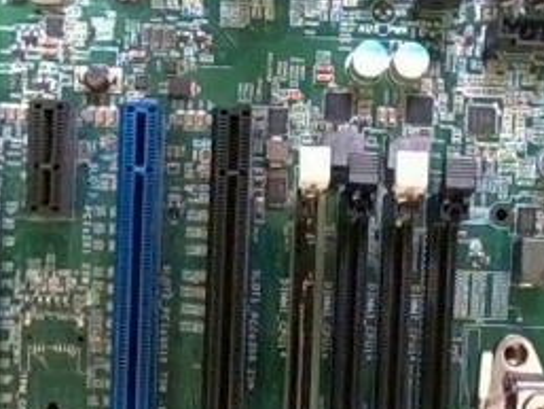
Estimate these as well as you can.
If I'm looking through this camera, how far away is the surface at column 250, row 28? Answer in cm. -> 19.6 cm
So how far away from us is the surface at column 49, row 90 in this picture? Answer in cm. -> 19.3 cm
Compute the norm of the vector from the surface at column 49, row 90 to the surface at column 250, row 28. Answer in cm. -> 4.8 cm
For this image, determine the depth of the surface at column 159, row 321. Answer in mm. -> 189 mm
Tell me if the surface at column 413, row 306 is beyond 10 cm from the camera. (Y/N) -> Y
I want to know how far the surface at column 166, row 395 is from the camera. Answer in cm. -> 18.7 cm
